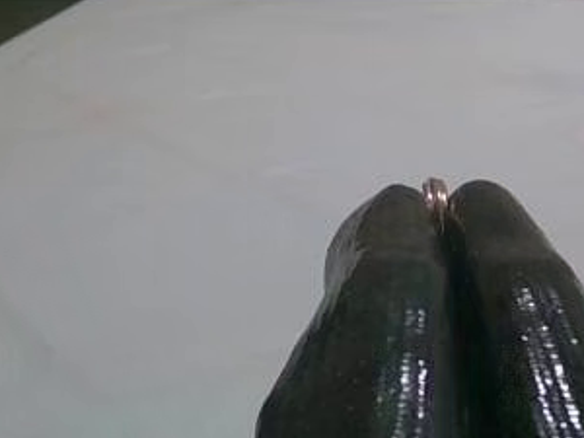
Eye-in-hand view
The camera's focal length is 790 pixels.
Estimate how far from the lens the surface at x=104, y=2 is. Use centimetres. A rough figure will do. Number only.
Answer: 80
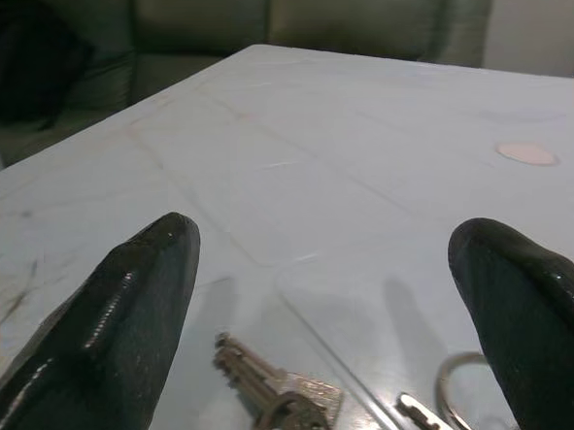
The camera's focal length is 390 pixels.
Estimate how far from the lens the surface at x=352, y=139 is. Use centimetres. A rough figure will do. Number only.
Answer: 36
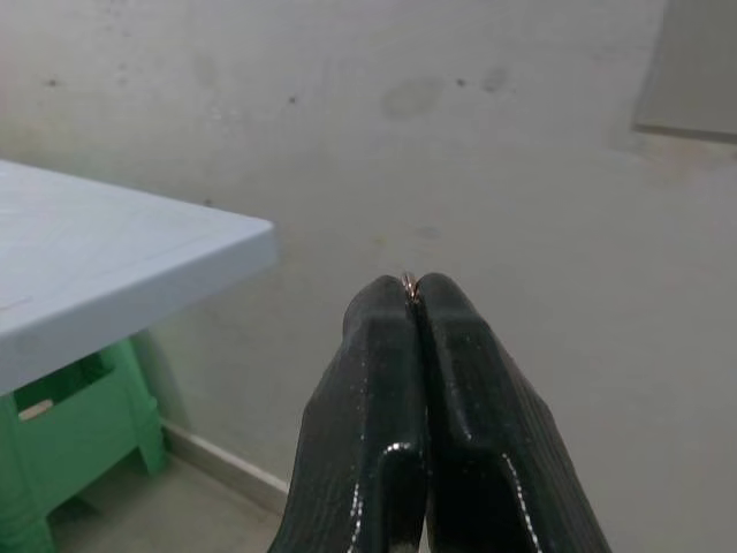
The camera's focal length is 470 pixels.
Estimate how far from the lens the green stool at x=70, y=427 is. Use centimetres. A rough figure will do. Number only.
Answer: 86
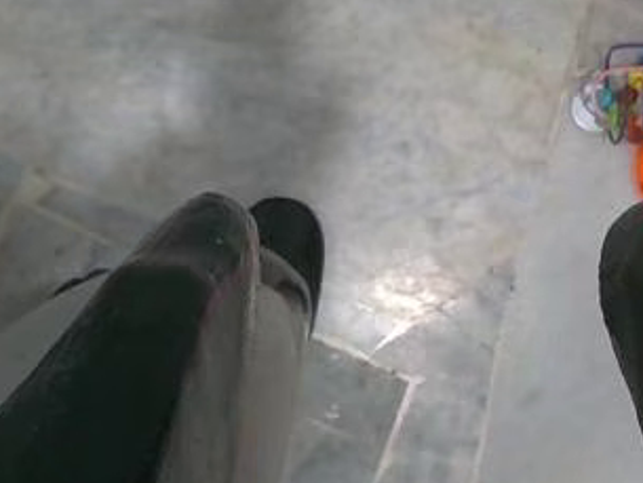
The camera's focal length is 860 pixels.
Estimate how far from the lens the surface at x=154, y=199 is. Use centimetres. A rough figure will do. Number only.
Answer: 64
